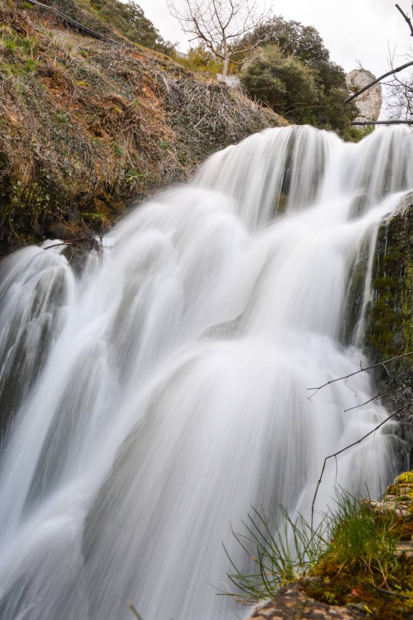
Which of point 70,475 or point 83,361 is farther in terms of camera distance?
point 83,361

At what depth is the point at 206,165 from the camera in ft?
30.8

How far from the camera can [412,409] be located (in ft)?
11.3

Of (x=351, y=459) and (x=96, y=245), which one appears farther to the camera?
(x=96, y=245)

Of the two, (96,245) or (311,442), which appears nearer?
(311,442)

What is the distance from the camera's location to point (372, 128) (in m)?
16.7

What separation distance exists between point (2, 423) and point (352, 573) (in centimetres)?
398

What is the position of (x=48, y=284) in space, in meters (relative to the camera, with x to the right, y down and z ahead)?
(-2.06, -0.33, 5.32)

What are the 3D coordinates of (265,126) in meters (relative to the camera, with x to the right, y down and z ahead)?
(1.65, -5.10, 11.34)

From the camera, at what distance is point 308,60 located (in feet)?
54.6

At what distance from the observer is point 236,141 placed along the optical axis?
1034 cm

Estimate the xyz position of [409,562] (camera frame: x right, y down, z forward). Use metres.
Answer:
(0.66, 0.82, 1.31)

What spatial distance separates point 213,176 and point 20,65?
13.7 feet

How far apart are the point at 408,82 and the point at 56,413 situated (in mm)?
4432

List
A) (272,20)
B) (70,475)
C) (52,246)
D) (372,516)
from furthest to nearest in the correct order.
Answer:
(272,20)
(52,246)
(70,475)
(372,516)

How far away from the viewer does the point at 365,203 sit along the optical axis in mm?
6859

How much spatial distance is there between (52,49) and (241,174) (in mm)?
4916

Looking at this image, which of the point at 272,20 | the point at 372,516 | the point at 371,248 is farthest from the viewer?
the point at 272,20

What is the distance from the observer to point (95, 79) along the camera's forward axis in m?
9.11

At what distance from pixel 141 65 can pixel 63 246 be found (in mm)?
7268

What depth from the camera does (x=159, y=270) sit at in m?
6.12

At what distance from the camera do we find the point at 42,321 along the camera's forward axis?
5.00 meters

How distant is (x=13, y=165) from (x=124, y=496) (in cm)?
477
